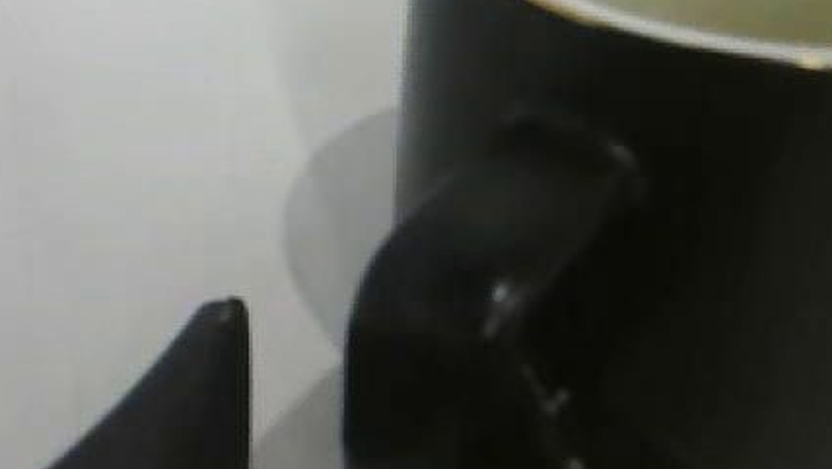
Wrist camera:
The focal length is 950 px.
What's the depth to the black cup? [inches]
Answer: 3.8 inches.
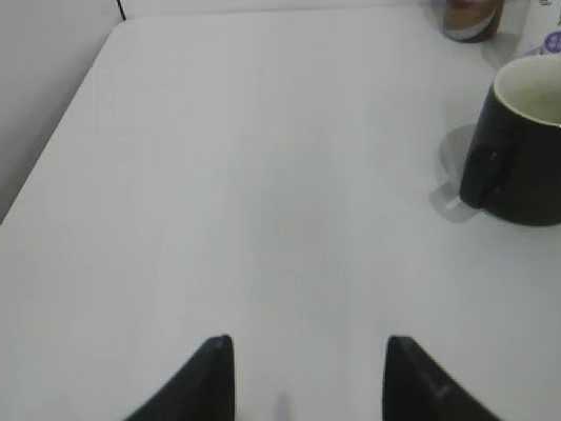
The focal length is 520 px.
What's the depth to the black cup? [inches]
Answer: 14.6 inches.
